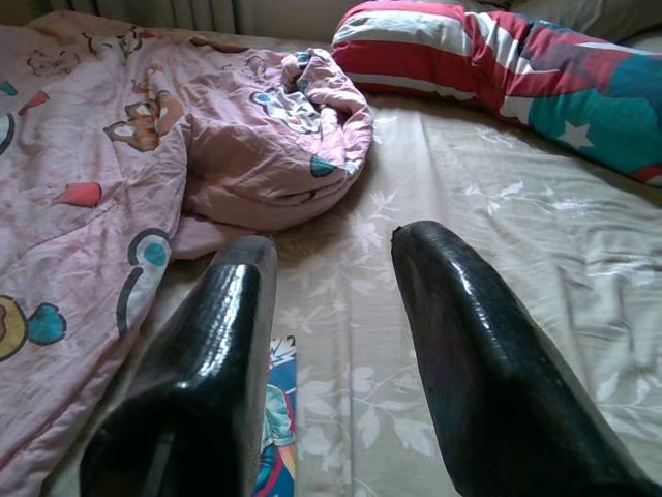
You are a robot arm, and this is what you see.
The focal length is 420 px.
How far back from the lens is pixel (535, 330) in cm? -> Around 6.3 centimetres
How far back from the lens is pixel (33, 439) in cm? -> Around 34.6 centimetres
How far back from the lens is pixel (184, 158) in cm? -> Around 56.8 centimetres
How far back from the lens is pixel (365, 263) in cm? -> Around 59.1 centimetres
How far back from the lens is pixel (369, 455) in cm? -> Around 39.2 centimetres
